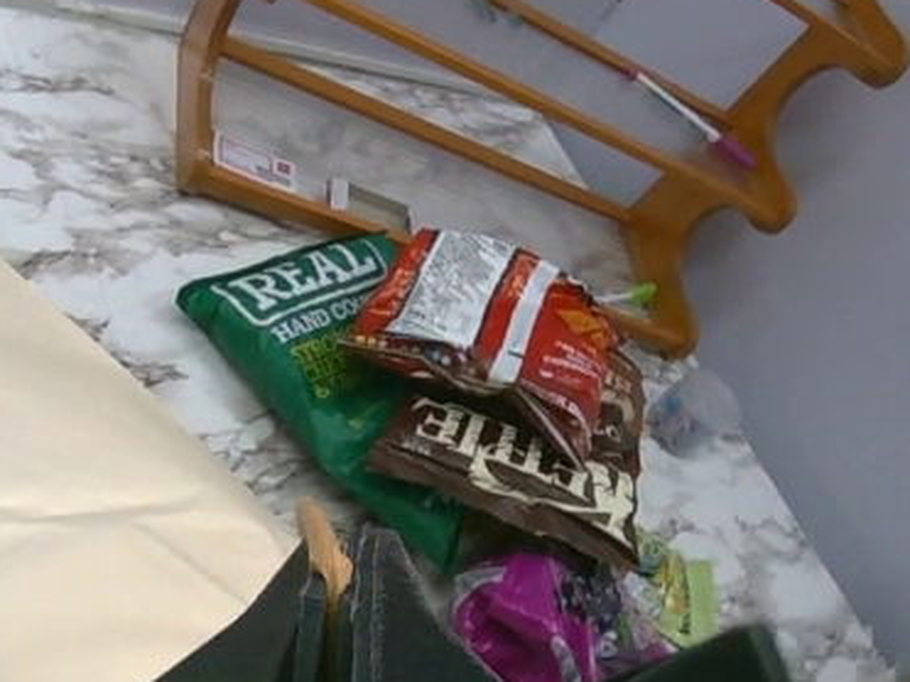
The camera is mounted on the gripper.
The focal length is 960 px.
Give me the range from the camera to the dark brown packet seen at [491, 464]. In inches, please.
21.6 in.

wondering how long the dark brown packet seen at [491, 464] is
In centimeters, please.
15.2 cm.

